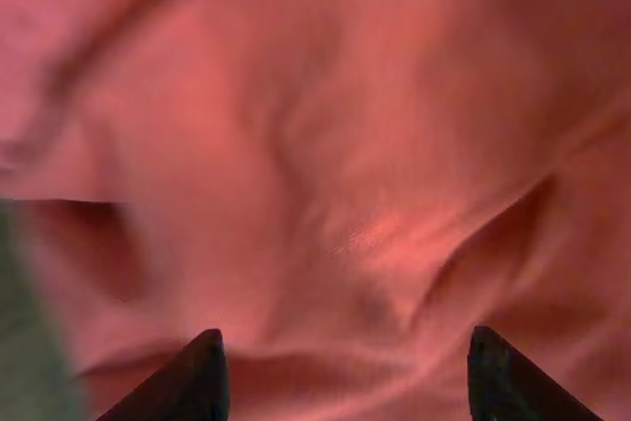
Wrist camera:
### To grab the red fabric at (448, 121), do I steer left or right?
Hmm, right.

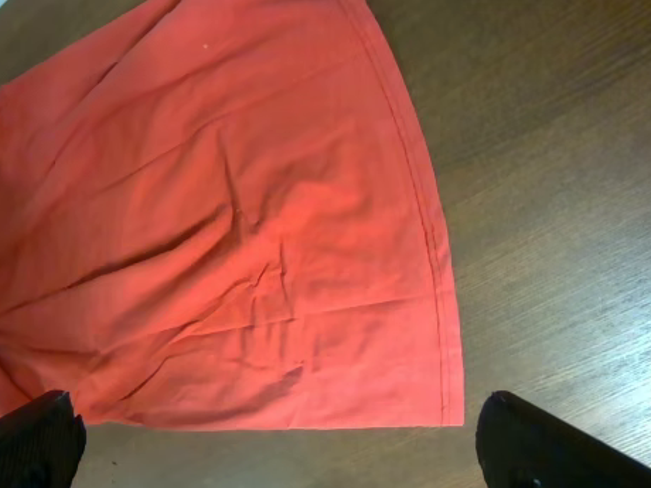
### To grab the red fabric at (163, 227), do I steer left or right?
Hmm, left.

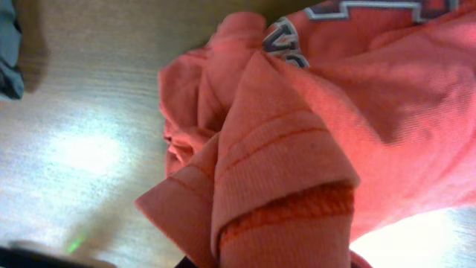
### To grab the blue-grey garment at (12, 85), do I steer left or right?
Hmm, left.

